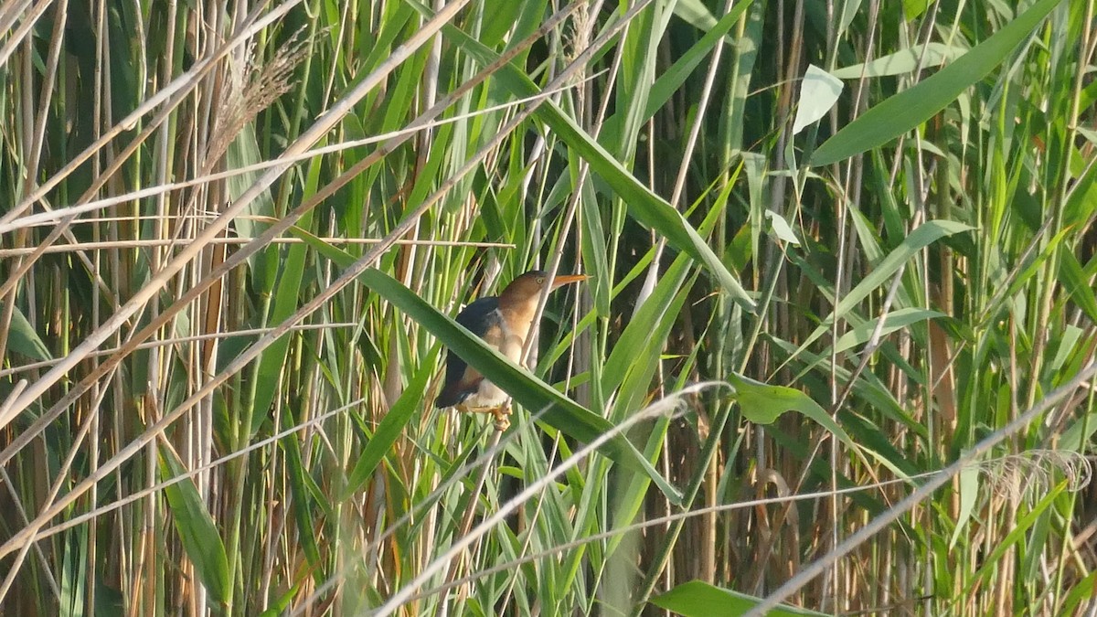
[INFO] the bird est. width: 0.3 ft.
